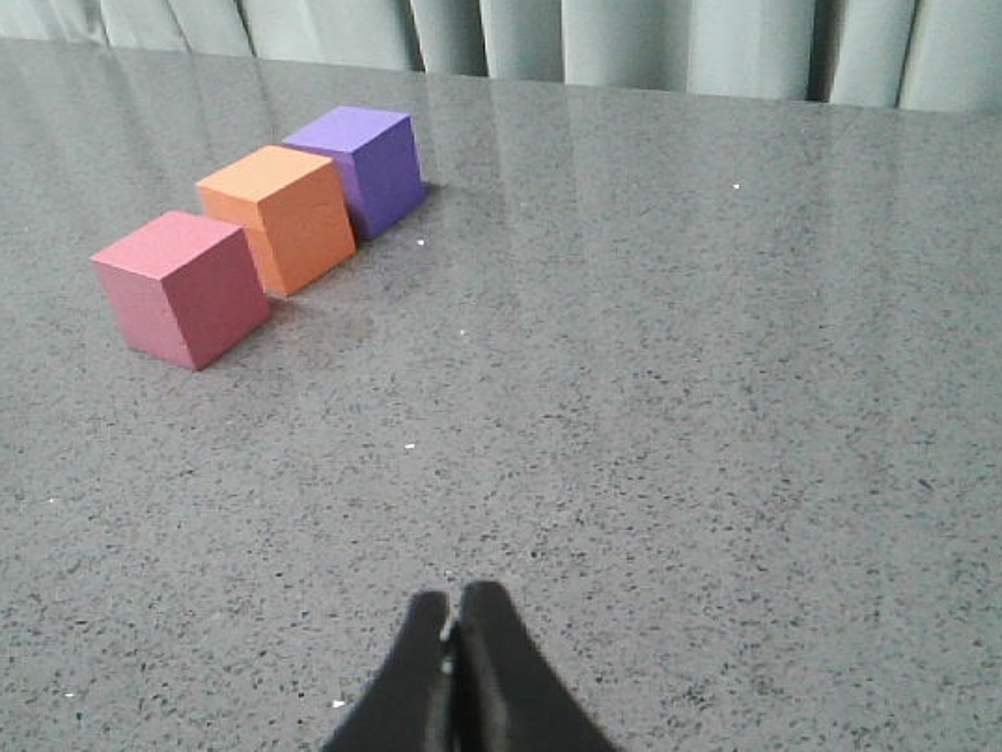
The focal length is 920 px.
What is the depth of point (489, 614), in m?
0.104
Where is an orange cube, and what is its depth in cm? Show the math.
Location: (280, 193)
Opposite edges: (249, 156), (324, 272)
Apparent span = √((324 − 249)² + (272 − 156)²) = 138 px
Real span ≈ 8.3 cm
Distance from the camera = focal length × real span / apparent span = 920 × 8.3 / 138 = 55.3 cm
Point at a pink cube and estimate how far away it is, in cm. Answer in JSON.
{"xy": [181, 286], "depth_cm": 47.6}
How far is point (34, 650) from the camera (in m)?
0.359
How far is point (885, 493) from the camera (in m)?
0.357
